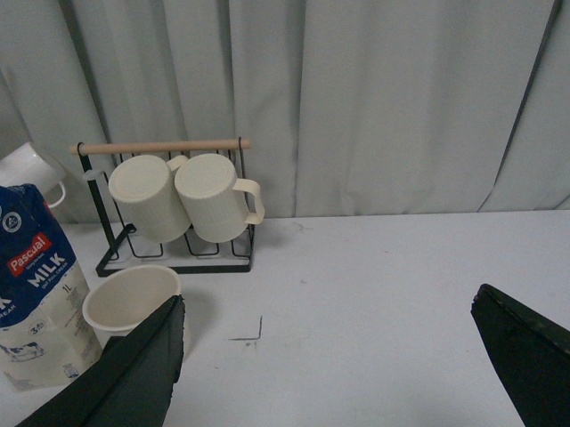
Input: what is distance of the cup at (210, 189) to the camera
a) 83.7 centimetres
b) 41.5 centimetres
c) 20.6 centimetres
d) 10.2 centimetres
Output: b)
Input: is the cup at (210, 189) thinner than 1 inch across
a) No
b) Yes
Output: a)
